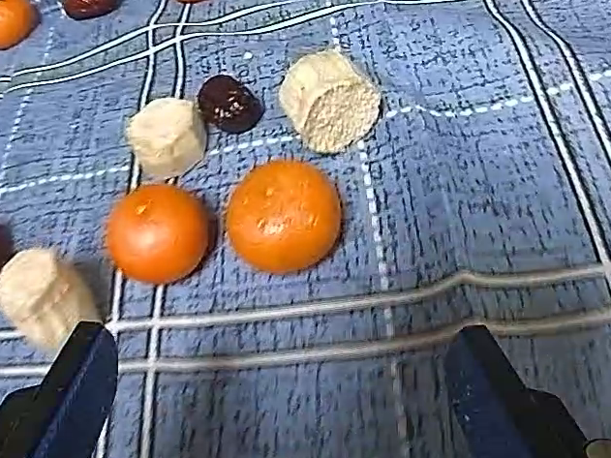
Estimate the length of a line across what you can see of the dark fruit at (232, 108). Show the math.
Physical span: about 2.6 cm
Edges: (201, 87), (256, 124)
Span in the image = sqrt((256 - 201)^2 + (124 - 87)^2) = 66 px
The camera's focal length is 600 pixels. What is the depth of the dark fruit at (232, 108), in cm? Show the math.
Distance from the camera = focal length * physical span / span in the image = 600 * 2.6 / 66 = 23.6 cm
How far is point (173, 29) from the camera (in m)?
0.281
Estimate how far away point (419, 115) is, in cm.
20.1
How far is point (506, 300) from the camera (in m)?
0.154
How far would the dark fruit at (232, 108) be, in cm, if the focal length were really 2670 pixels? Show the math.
Distance from the camera = focal length * physical span / span in the image = 2670 * 2.6 / 66 = 105.2 cm
